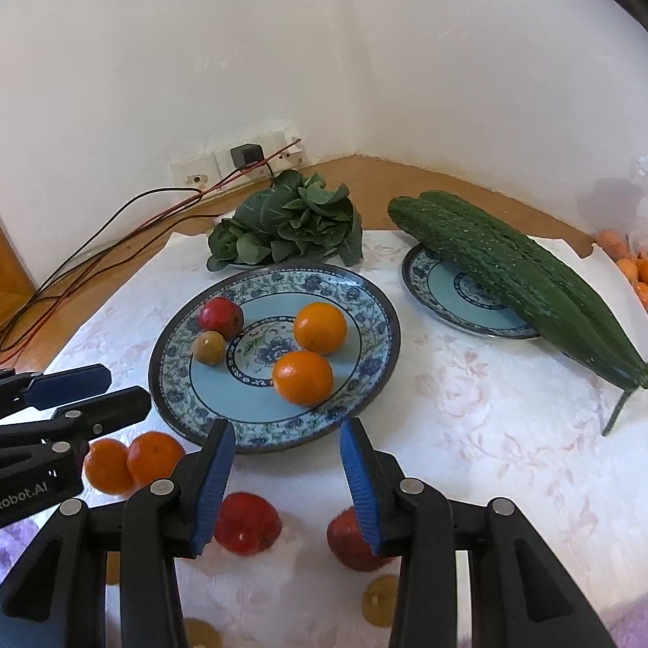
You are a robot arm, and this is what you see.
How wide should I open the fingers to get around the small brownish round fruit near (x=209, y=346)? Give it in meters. 0.024 m
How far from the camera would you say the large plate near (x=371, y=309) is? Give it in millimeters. 222 mm
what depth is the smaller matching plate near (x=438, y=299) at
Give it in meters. 0.228 m
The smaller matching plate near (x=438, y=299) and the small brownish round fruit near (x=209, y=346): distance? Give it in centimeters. 17.6 cm
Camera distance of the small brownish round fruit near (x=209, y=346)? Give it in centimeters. 21.1 cm
